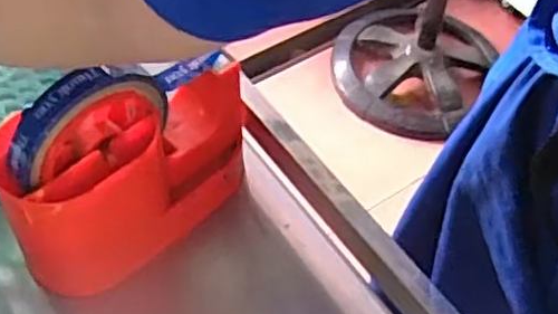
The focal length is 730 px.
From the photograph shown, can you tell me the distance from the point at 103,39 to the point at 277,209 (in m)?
0.203

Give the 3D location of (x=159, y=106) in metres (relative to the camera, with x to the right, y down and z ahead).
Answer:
(-0.066, -0.028, 0.403)

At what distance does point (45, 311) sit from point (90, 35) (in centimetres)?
19.5

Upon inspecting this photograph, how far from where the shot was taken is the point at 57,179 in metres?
0.370

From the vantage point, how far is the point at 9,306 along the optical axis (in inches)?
16.68

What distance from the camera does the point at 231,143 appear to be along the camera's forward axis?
1.512 feet

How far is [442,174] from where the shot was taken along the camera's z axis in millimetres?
571

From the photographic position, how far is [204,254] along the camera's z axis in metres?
0.460

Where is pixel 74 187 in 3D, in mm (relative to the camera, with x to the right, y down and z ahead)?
(-105, 15, 375)

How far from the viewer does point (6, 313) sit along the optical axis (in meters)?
0.423

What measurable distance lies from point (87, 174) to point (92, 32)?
104mm

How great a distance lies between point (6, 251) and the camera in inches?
17.72

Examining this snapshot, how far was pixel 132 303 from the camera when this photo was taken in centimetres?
44.0

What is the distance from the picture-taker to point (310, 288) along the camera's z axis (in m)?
0.456

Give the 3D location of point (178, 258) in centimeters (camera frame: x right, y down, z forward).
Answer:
(-6.3, 6.3, 45.6)
